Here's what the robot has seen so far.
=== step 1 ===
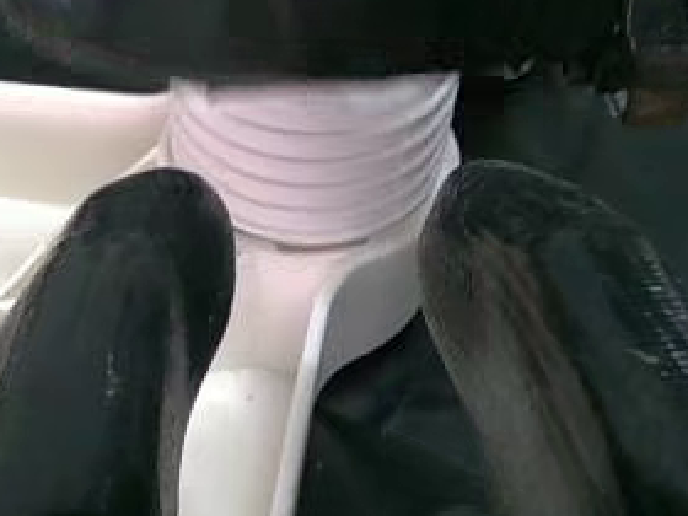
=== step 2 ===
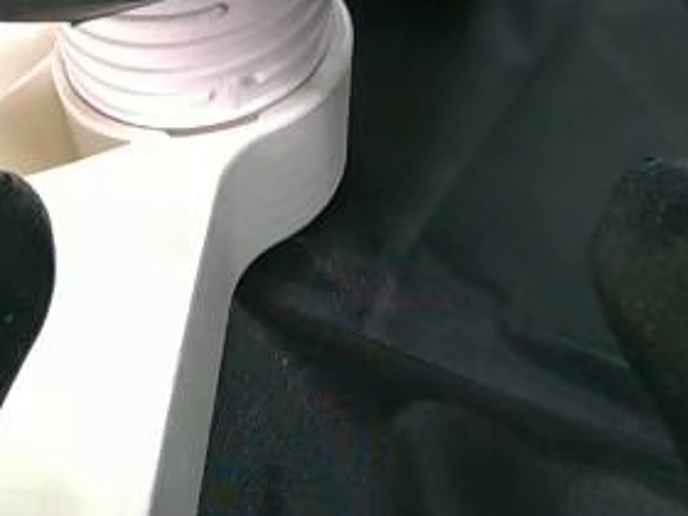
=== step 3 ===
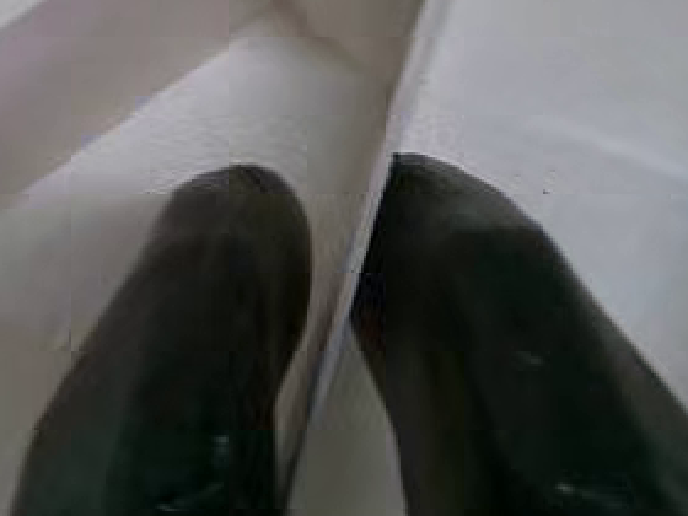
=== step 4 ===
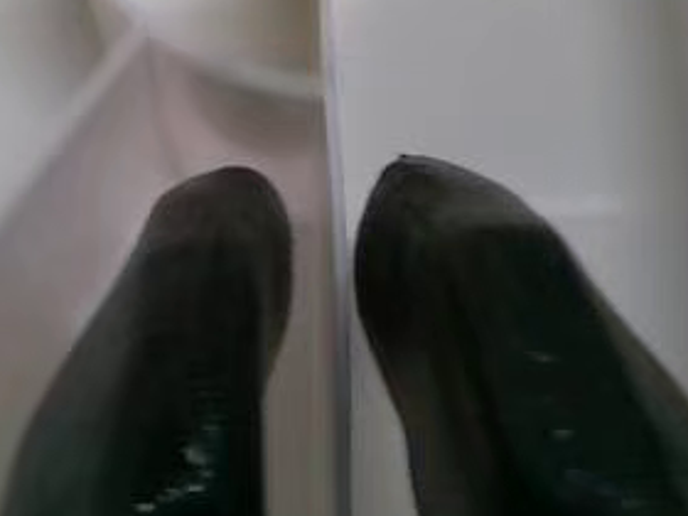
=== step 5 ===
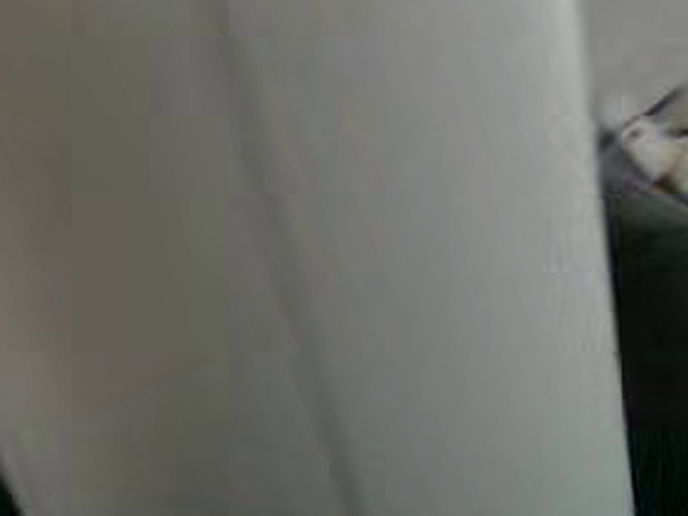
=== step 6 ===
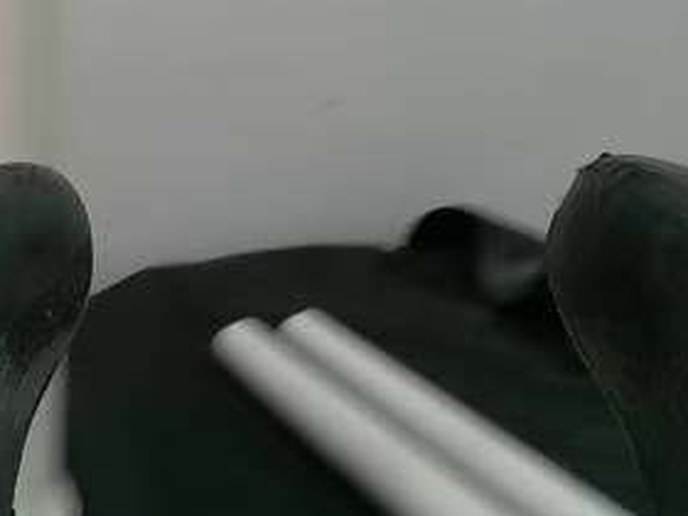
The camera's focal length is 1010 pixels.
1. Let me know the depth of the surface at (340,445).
I'd say 21 in.
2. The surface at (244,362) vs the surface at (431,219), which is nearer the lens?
The surface at (244,362) sits closer.
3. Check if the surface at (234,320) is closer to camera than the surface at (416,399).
No.
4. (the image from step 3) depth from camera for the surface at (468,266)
Depth: 3 in.
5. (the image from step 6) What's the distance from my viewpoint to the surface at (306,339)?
The surface at (306,339) sits about 24 in away.
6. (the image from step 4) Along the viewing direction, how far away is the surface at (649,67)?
Depth: 5 in.
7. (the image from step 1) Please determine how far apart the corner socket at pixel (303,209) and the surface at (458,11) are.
Straight line: 3 in.
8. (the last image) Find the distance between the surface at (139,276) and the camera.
26 in, roughly.
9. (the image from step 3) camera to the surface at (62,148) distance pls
5 in, roughly.
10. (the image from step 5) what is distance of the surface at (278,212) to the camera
It's 2 in away.
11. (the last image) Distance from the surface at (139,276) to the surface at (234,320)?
roughly 3 in
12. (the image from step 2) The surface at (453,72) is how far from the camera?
Approximately 10 in.
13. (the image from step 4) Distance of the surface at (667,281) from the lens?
5 in from the camera.
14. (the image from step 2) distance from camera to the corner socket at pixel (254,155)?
I'd say 7 in.
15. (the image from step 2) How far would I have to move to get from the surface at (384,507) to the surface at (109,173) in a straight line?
~3 in
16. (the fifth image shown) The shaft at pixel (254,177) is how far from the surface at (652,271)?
It comes to 1 in.
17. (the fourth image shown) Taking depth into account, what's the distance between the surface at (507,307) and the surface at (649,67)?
The distance is about 3 in.
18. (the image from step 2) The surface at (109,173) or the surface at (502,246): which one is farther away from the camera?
It's the surface at (502,246).
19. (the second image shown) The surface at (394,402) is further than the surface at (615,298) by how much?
Depth difference is 3 in.
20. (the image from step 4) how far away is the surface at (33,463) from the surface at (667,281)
Roughly 3 in in a straight line.
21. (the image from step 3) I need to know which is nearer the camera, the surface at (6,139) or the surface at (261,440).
Pretty sure it's the surface at (261,440).
